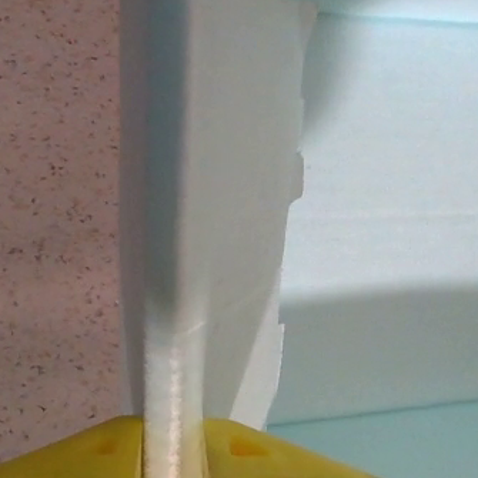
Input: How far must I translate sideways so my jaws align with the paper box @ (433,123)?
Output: right 5.6 cm
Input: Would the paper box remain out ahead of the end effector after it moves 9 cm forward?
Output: no
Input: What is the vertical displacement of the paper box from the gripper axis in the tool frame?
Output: up 4.1 cm
